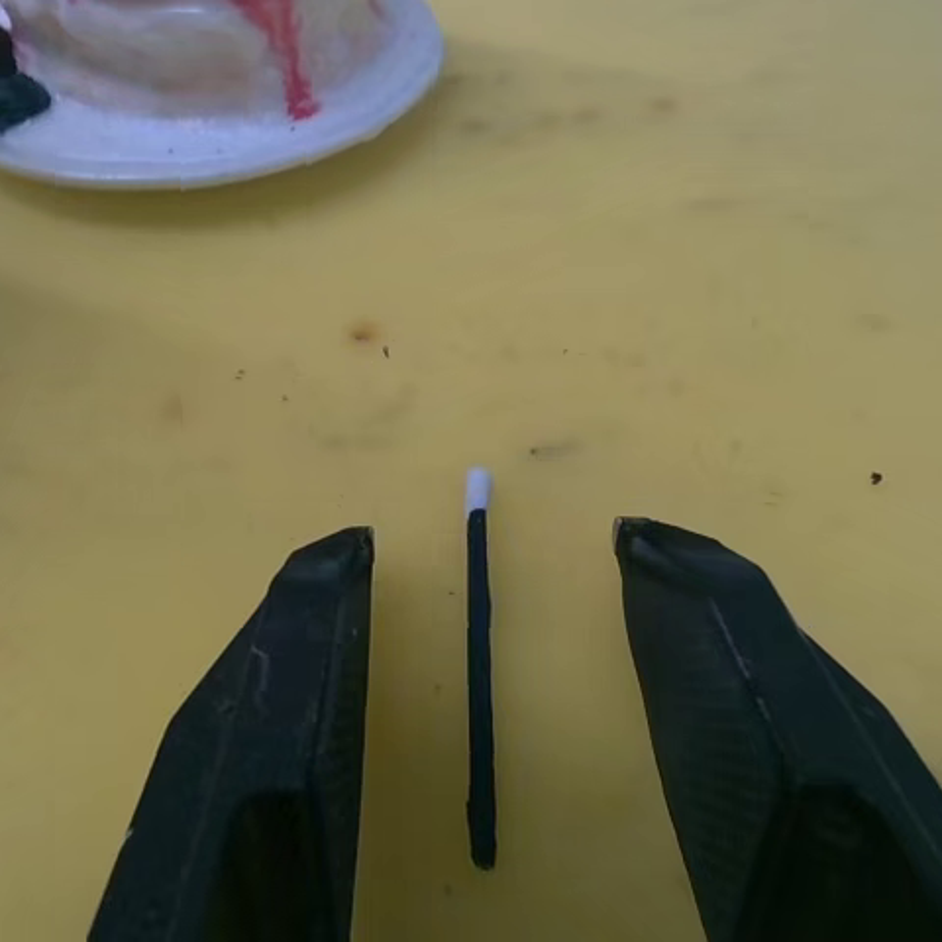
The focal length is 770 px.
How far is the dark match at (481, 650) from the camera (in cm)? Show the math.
Physical size: about 5.6 cm
Opposite edges: (480, 468), (483, 868)
Size in the image = sqrt((483 - 480)^2 + (868 - 468)^2) = 400 px
Distance = focal length * physical size / size in the image = 770 * 5.6 / 400 = 10.8 cm
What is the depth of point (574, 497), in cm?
11.7
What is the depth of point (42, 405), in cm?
12.6
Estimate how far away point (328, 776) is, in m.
0.063
